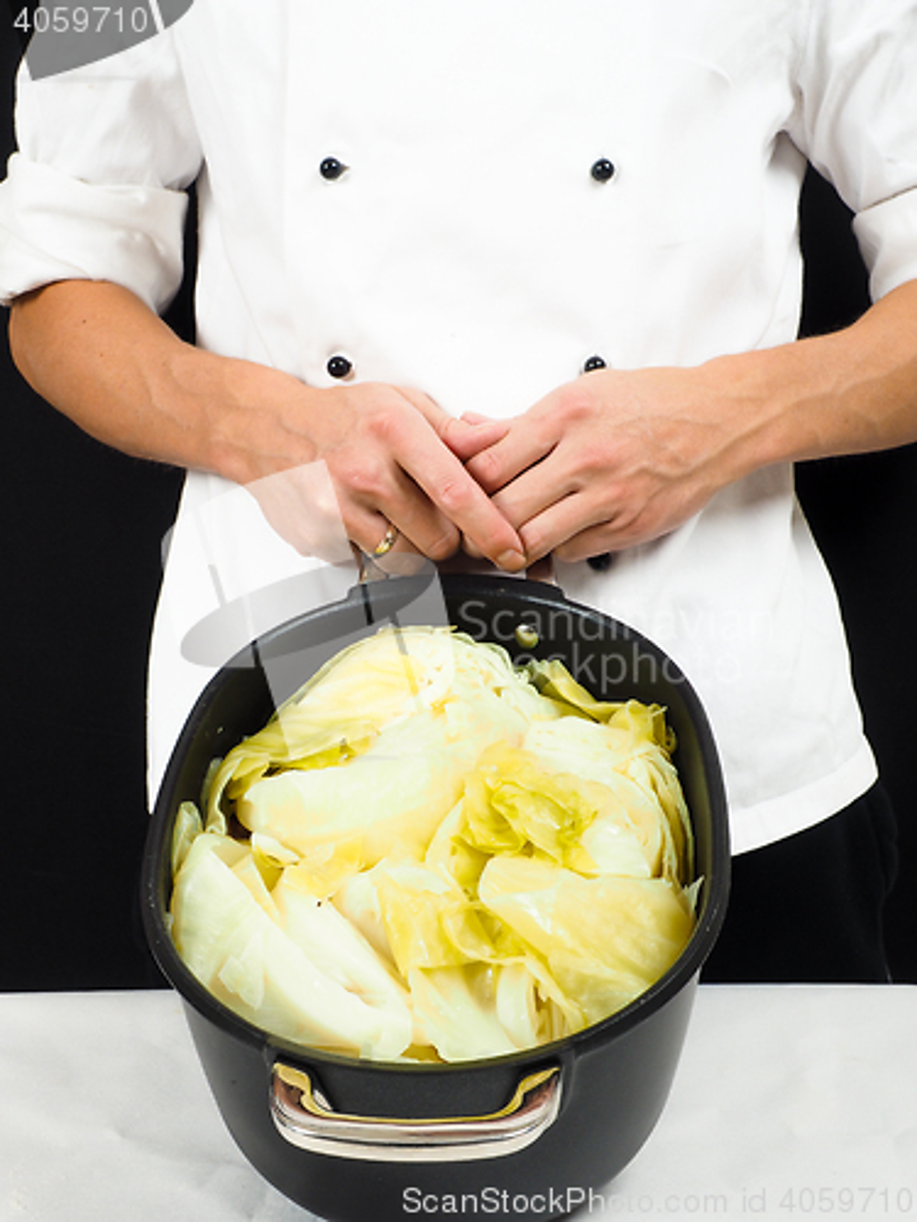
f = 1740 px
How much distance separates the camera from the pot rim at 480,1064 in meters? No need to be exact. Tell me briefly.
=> About 0.68 metres.
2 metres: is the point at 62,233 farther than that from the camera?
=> No
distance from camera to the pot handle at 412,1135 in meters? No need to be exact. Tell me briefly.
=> The depth is 0.69 metres.
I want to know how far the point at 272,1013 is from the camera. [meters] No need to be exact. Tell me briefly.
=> It's roughly 0.75 metres from the lens.
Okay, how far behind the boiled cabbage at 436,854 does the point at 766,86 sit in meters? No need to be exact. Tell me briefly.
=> Depth difference is 0.20 metres.
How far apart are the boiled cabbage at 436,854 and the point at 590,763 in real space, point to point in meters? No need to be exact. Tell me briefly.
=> Roughly 0.09 metres in a straight line.
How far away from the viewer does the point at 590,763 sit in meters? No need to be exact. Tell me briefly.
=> Close to 0.84 metres.
